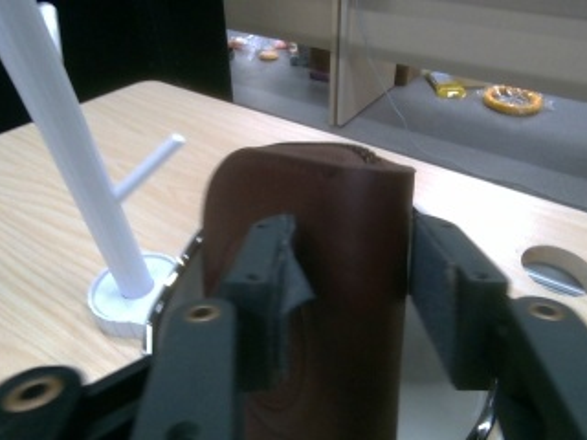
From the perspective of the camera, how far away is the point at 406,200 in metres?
0.092

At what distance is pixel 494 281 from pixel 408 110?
2001 millimetres

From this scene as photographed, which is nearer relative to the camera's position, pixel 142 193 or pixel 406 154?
pixel 142 193

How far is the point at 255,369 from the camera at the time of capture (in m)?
0.074

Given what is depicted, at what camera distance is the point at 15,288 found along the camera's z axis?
11.08 inches

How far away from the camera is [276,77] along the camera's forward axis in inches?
87.28

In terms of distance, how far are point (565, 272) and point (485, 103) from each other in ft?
6.411

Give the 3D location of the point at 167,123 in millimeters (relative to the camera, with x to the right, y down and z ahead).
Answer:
(-145, -111, 469)

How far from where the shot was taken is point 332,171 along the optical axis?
9.0 cm

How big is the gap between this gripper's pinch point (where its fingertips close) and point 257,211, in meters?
0.027

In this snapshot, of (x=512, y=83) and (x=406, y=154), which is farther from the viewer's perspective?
(x=406, y=154)

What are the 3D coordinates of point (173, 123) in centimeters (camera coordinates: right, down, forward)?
(-13.8, -11.1, 46.8)

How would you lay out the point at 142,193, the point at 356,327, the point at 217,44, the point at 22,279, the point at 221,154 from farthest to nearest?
1. the point at 217,44
2. the point at 221,154
3. the point at 142,193
4. the point at 22,279
5. the point at 356,327

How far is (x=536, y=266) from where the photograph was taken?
28.1 centimetres

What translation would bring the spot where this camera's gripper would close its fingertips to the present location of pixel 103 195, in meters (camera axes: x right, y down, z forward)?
(-0.112, -0.019, 0.098)

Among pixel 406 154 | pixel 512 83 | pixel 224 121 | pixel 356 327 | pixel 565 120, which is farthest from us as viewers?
pixel 565 120

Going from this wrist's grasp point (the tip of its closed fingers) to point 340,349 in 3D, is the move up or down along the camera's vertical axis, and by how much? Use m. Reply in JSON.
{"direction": "down", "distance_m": 0.024}

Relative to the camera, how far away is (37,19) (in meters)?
0.163

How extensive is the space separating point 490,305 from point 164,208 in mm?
312

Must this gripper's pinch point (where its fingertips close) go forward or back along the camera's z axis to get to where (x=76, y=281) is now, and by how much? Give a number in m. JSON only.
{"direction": "forward", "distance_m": 0.172}

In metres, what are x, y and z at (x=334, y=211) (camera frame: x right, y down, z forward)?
(0.009, -0.002, 0.090)

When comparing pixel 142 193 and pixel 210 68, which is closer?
pixel 142 193

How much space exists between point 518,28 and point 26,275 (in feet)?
4.664

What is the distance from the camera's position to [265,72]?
7.490 ft

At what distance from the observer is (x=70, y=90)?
0.598 feet

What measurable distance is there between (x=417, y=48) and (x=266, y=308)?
5.083ft

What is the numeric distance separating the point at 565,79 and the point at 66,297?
1.456 metres
